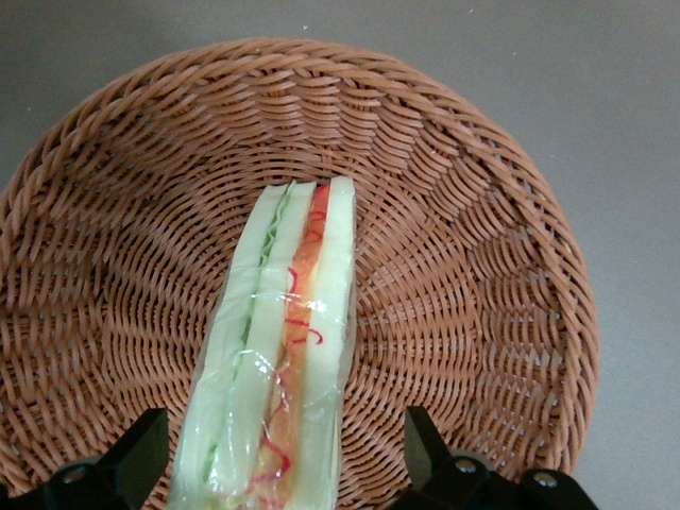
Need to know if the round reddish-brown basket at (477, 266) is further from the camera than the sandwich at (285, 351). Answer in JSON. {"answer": true}
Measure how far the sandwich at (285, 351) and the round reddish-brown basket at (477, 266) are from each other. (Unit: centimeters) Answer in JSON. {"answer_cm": 12.3}
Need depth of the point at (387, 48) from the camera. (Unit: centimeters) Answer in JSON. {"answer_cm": 22.7}
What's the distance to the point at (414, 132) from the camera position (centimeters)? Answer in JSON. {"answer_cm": 18.8}
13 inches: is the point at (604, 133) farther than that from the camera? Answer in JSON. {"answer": false}
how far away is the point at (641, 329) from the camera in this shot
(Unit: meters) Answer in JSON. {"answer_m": 0.237}
